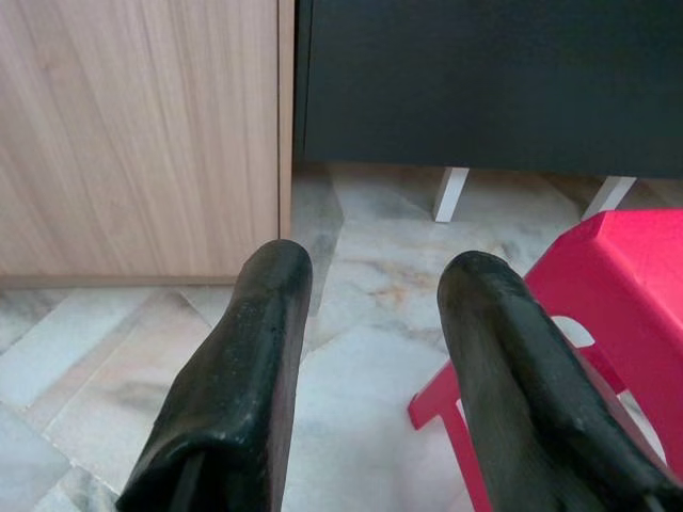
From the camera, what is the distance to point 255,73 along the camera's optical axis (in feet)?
1.593

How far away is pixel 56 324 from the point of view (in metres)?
0.727

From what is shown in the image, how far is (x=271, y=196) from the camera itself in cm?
61.5

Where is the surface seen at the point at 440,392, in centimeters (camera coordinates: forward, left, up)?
(59.4, -12.8, -19.1)

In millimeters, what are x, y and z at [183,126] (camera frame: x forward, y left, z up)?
(523, 198, 152)

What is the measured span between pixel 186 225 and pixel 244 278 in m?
0.597

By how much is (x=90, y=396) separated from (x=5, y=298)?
0.876ft

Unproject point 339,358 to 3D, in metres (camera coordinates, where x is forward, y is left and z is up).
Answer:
(0.743, 0.012, -0.182)

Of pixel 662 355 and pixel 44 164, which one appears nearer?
pixel 662 355

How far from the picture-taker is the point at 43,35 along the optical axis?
43.7cm

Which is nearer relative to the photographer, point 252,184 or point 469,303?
point 469,303

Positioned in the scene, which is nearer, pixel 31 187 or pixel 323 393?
pixel 31 187

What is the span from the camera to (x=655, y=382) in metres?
0.297

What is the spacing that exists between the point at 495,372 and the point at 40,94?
22.85 inches

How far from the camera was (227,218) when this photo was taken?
0.637 meters

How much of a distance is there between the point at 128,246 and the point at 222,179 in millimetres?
201

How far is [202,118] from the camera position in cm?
51.9

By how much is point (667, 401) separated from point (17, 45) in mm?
649

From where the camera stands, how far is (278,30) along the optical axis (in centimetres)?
45.8

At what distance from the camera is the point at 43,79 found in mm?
468

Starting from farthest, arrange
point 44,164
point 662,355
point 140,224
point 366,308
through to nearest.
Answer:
point 366,308
point 140,224
point 44,164
point 662,355

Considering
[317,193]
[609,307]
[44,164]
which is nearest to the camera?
[609,307]

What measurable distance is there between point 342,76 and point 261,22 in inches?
9.00
